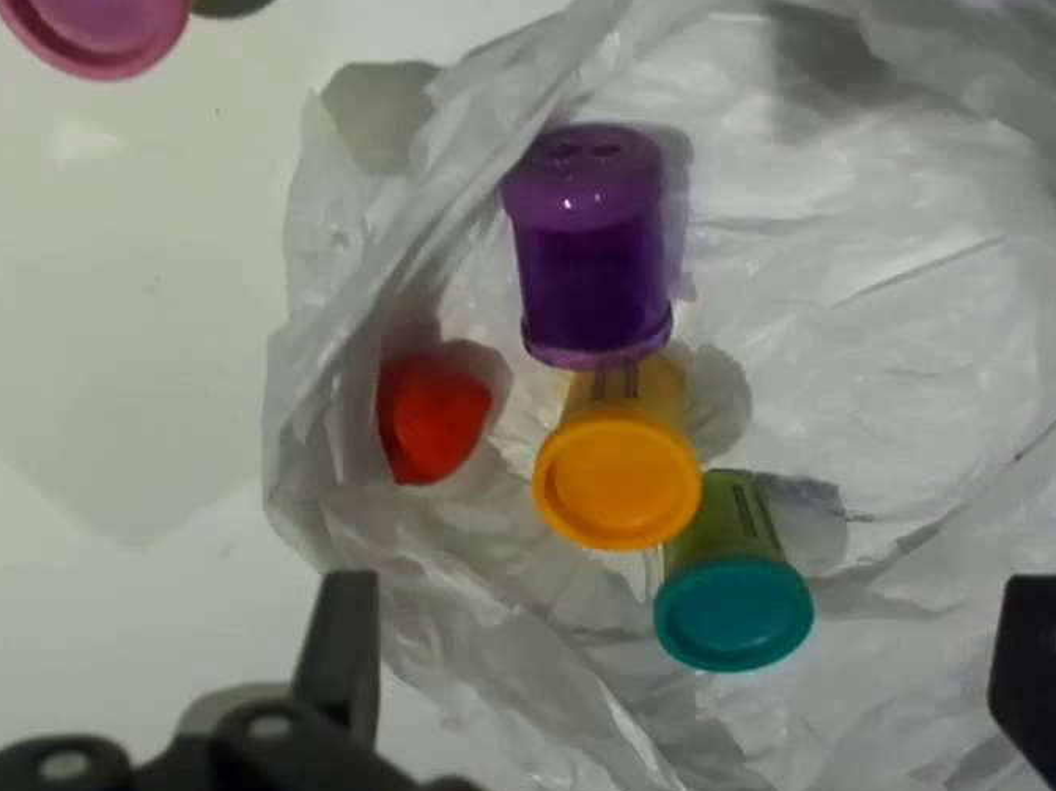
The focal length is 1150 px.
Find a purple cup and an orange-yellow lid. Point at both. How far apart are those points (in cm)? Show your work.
Purple cup: pixel (584, 186), depth: about 30.2 cm
Orange-yellow lid: pixel (619, 466), depth: about 34.7 cm
Difference across the image: about 7.5 cm
Depth difference = 34.7 - 30.2 = 4.5 cm
Straight-line distance = sqrt(difference across the image^2 + depth difference^2) = sqrt(7.5^2 + 4.5^2) = 8.7 cm
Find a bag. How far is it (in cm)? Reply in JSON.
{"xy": [996, 261], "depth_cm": 33.7}
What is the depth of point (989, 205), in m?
0.325
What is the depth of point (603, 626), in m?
0.451
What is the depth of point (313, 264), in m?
0.341
